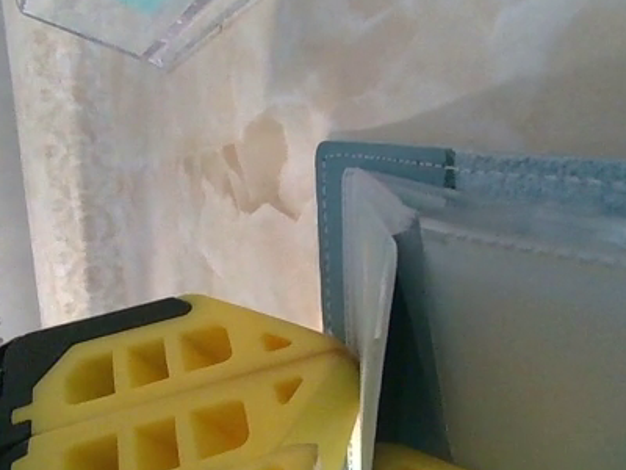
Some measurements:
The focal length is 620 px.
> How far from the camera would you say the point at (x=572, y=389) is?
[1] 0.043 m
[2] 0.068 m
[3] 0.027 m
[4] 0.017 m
2
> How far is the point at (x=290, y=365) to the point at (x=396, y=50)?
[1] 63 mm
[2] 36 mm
1
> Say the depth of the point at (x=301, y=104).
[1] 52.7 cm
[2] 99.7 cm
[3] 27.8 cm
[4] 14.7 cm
4
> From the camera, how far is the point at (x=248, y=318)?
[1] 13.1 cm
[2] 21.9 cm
1
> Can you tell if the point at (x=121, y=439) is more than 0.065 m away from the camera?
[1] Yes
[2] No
1
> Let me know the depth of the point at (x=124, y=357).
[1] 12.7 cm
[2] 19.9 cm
1
